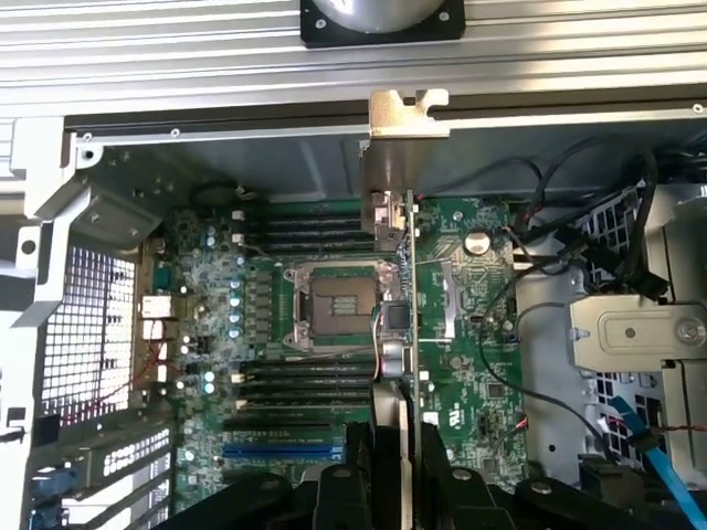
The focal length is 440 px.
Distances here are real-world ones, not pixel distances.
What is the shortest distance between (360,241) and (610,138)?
0.195m

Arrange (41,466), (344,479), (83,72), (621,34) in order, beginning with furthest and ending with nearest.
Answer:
(83,72), (621,34), (41,466), (344,479)

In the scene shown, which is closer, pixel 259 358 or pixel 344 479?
pixel 344 479

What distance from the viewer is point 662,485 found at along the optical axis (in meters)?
0.270

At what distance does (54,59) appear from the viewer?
0.442m

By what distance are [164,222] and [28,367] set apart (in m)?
0.177

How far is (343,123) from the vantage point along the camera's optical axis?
233 millimetres

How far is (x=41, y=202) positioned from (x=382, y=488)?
239 mm

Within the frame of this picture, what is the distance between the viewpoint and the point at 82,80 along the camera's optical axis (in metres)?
0.436

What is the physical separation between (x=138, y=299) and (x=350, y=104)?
0.233 metres

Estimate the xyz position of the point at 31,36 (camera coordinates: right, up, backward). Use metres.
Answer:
(-0.334, 0.242, -0.447)

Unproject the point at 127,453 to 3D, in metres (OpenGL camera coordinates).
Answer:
(-0.152, -0.124, -0.291)

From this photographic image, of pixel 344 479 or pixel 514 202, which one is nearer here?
pixel 344 479

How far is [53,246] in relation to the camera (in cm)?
24.6

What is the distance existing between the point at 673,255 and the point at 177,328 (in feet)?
1.228

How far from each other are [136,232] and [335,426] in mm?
214

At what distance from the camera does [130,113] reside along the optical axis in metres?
0.238

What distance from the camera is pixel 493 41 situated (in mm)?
418

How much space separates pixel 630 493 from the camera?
267 mm

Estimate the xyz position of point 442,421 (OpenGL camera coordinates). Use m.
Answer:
(0.072, -0.122, -0.349)

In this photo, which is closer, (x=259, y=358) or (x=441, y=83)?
(x=259, y=358)

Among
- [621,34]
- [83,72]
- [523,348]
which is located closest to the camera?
[523,348]

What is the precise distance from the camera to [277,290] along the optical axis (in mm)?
373
